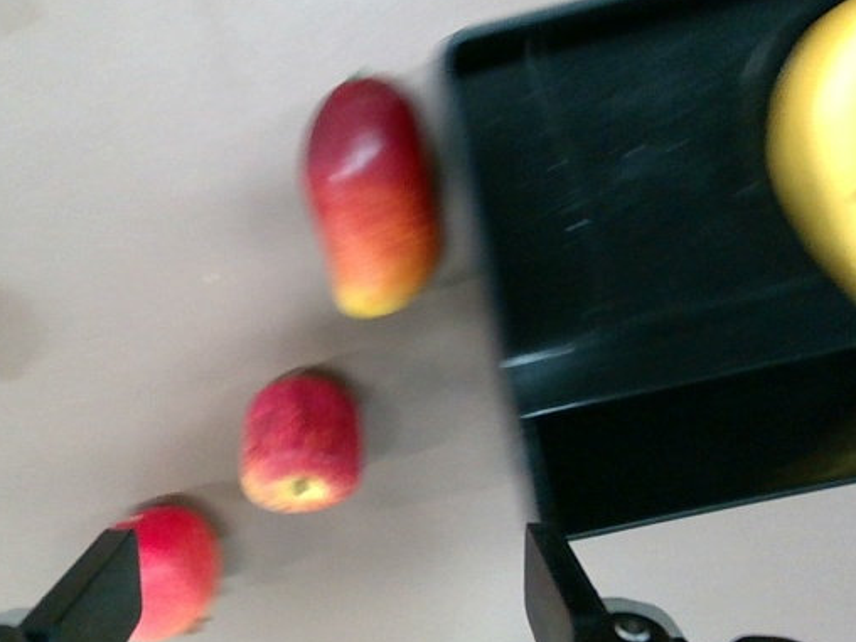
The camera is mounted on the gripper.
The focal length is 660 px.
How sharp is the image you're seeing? Somewhat blurry.
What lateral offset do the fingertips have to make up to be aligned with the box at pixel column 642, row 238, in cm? 15.9cm right
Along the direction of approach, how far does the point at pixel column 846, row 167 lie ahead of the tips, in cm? approx. 16.3cm
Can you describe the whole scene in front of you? A dark, open tray takes up the right side of the view, with a smooth yellow object partly visible inside it. To its left, on a pale surface, are a long mango-like object fading from dark red to yellow and two rounder reddish fruit-like objects. The dark fingers of the gripper reach in from the bottom, one of them overlapping the lowest red object.
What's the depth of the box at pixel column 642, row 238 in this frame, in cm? approx. 36.5cm
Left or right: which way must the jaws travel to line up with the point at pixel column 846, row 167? right
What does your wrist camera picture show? It shows red and yellow fruit-like objects on a pale surface beside a dark tray holding something yellow, with dark gripper fingers at the bottom edge.
